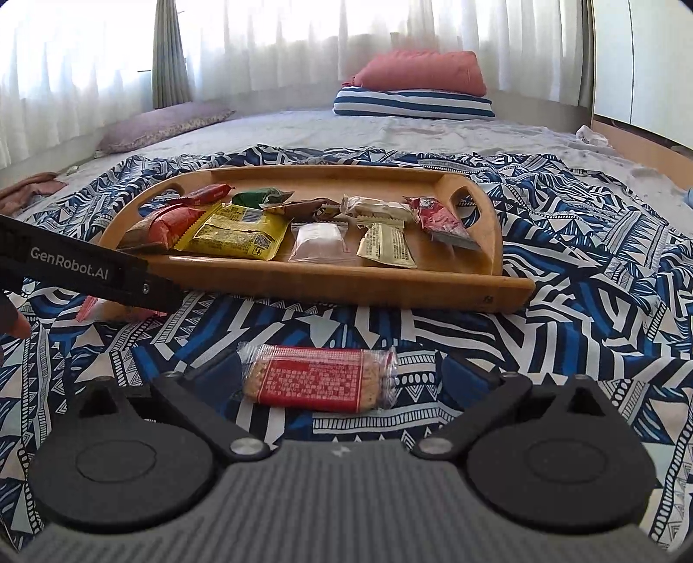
Could you tell me how far apart point <484, 289> and point <346, 523> really are (meters)? Use a full sentence. Answer: Point <346, 523> lies at a distance from point <484, 289> of about 0.169 metres.
Based on this photo, what's the distance between point <138, 206> and point <529, 393> (meters)? Use a full sentence. Answer: The actual distance between point <138, 206> and point <529, 393> is close to 0.369 metres.
Point <112, 261> or point <529, 393>, which one's closer? Use a full sentence. Answer: Depth-wise, of point <529, 393> and point <112, 261>, the nearer is point <529, 393>.
is the camera less than 0.4 metres away from point <169, 328> Answer: yes
Measure point <284, 107> to point <112, 261>, straight line. I need it in meters. Use a full sentence. Answer: Point <284, 107> and point <112, 261> are 1.683 metres apart.
Pick the nearer of point <284, 107> and point <346, 523>. Use a full sentence. Answer: Depth-wise, of point <284, 107> and point <346, 523>, the nearer is point <346, 523>.
Need the closer of point <138, 206> and point <484, 289> to the camera. Use a full sentence. Answer: Between point <138, 206> and point <484, 289>, the lens is nearest to point <484, 289>.
